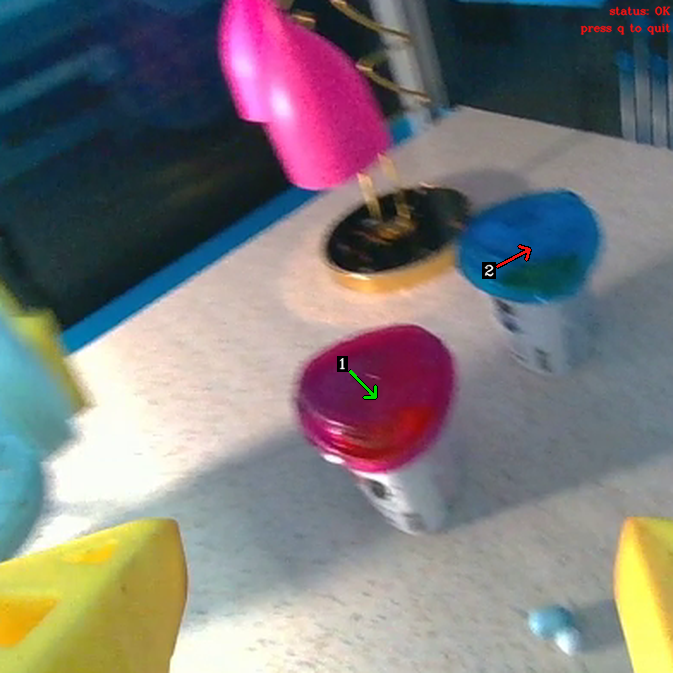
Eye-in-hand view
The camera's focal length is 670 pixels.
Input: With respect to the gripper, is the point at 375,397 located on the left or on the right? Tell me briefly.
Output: Going by the photo, left.
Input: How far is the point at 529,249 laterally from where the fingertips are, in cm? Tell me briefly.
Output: Best guess: 9.0 centimeters right.
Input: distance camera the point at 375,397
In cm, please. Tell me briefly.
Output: 37.3 centimeters, roughly.
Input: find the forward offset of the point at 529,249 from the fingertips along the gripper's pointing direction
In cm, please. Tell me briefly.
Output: Roughly 34.5 centimeters ahead of the tips.
